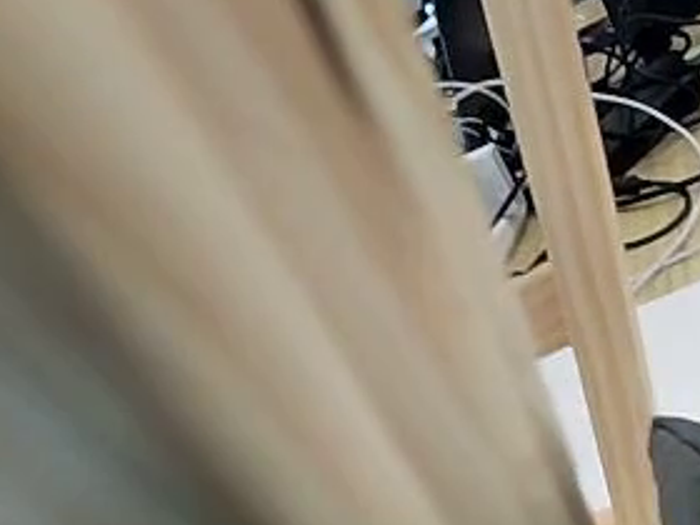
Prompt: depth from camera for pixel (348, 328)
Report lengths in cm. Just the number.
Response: 6.7

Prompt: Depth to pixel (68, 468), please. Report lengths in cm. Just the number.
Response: 5.7

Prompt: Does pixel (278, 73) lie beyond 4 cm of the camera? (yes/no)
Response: yes

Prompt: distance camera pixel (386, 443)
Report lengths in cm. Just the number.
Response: 6.6

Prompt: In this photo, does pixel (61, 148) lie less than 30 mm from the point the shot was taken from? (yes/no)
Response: no

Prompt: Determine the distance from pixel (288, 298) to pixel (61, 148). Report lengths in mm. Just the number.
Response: 18

